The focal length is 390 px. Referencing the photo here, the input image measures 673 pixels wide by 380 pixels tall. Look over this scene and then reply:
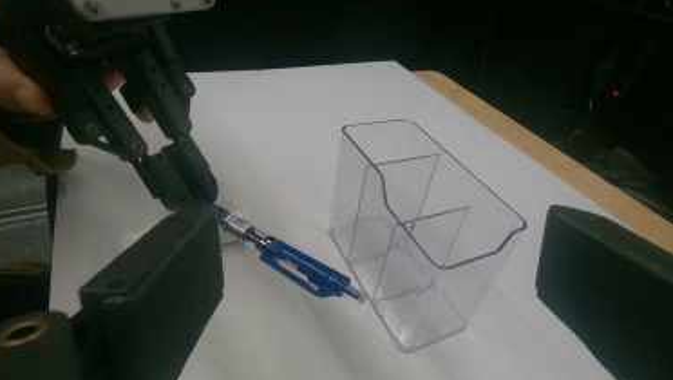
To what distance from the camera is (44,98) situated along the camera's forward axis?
187 mm

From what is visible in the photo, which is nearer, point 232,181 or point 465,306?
point 465,306

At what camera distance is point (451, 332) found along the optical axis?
0.265 m

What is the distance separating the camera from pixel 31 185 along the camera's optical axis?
127.3cm

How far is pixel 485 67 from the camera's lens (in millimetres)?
1617

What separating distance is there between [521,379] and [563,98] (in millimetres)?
1577

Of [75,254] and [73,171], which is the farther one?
[73,171]

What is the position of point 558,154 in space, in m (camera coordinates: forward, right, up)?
(0.545, 0.308, 0.049)

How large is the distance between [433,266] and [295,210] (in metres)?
0.175

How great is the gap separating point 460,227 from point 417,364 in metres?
0.095

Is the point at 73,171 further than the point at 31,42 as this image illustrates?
Yes

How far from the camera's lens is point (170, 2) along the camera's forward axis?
170 mm

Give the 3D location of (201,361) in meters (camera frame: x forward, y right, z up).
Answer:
(0.235, -0.082, -0.104)

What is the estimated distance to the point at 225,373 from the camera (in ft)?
0.755

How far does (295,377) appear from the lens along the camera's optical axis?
234 millimetres

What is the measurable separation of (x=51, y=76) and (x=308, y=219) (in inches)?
8.41

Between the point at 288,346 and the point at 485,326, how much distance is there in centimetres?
14.2

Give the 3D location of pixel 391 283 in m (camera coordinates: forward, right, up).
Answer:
(0.249, 0.035, -0.060)

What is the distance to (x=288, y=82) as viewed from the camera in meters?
0.578

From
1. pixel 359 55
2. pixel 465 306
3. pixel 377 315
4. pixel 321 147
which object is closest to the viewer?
pixel 465 306

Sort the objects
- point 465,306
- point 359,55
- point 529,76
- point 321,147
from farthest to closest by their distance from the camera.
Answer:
point 529,76
point 359,55
point 321,147
point 465,306

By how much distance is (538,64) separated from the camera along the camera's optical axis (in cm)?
153.1
